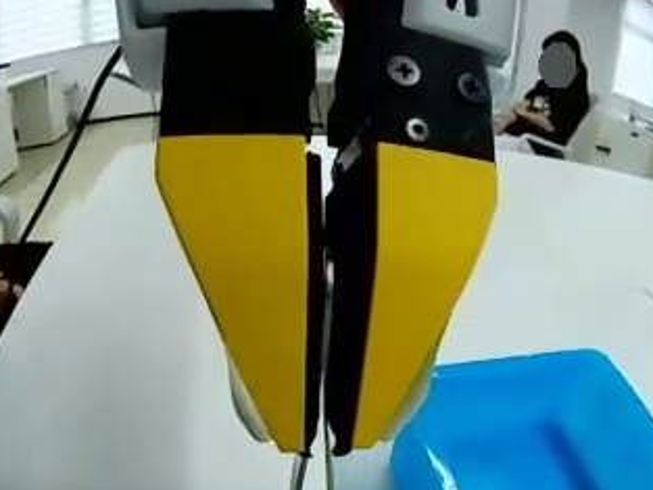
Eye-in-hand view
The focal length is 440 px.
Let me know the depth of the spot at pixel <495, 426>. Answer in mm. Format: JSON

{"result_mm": 197}

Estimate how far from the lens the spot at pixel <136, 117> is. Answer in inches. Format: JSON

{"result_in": 162.2}

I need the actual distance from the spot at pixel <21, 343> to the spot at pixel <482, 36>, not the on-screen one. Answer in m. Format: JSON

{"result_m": 0.298}

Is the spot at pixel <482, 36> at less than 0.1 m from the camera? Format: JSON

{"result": true}

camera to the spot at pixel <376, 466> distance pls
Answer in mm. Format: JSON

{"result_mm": 187}

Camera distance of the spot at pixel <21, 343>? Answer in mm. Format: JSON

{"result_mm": 236}

